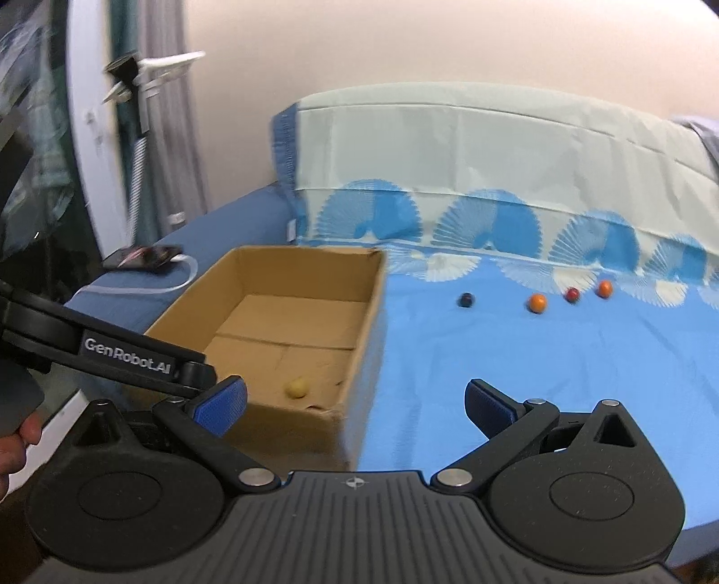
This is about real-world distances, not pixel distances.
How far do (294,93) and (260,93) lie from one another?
12.4 centimetres

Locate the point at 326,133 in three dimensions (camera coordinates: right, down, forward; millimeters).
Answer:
(-76, -422, 773)

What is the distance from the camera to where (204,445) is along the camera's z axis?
0.067m

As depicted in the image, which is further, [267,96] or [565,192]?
[267,96]

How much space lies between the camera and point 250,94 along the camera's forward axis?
36.36 inches

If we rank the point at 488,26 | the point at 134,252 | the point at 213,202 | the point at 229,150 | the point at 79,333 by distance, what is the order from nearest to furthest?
1. the point at 79,333
2. the point at 134,252
3. the point at 488,26
4. the point at 229,150
5. the point at 213,202

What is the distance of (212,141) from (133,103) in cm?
40.8

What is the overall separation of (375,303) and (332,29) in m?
0.873

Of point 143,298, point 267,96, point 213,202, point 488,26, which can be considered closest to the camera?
point 143,298

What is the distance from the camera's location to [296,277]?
0.605m

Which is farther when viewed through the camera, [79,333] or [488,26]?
[488,26]

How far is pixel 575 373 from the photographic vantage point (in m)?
0.438

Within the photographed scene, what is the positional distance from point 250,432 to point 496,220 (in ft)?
2.278

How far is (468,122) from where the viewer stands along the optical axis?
2.222 ft

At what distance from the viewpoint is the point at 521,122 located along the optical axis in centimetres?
64.1

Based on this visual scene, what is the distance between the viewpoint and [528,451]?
0.222 feet

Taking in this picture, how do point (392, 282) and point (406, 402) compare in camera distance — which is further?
point (392, 282)

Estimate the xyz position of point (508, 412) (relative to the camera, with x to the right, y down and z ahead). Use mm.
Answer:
(48, 35, 94)

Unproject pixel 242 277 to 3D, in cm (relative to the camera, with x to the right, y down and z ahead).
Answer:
(-21.9, -4.4, 62.2)

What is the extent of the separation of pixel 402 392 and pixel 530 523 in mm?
425

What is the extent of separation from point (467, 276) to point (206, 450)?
69.8 cm

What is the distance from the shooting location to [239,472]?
59mm

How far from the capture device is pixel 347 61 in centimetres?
79.9
